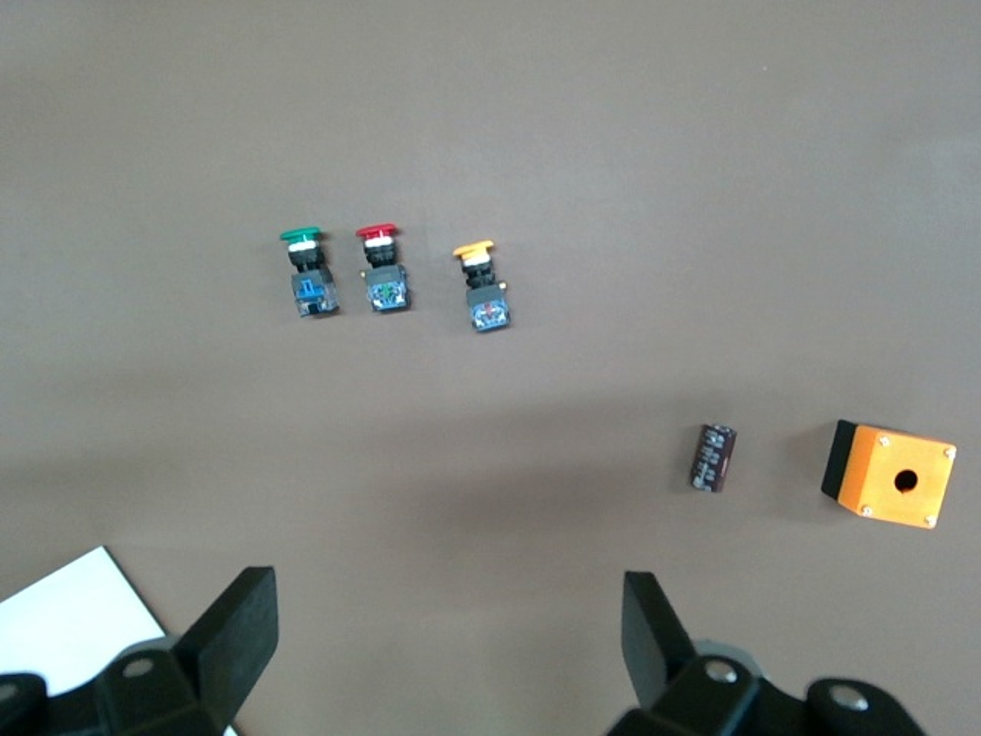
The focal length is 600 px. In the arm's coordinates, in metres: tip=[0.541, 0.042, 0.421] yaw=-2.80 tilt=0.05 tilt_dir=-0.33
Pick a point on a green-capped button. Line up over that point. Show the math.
Green-capped button: pixel (308, 275)
Where the gripper would land: (495, 393)
Offset right in the picture ~ -0.170 m
Offset up in the picture ~ 0.116 m
Picture right, in the arm's axes = (cos(yaw), sin(yaw)) = (cos(-2.80), sin(-2.80)) = (-0.942, -0.335)
Picture up, in the arm's axes = (-sin(yaw), cos(yaw)) = (0.335, -0.942)
Move = offset right * picture right + offset up * picture up = -0.170 * (-0.942, -0.335) + 0.116 * (0.335, -0.942) = (0.199, -0.052) m
Goal = tip + move = (0.541, 0.042) + (0.199, -0.052) = (0.740, -0.010) m
Distance to move = sqrt(0.199**2 + (-0.052)**2) = 0.206 m
Already lined up (within 0.02 m)? 0.206 >= 0.02, so no
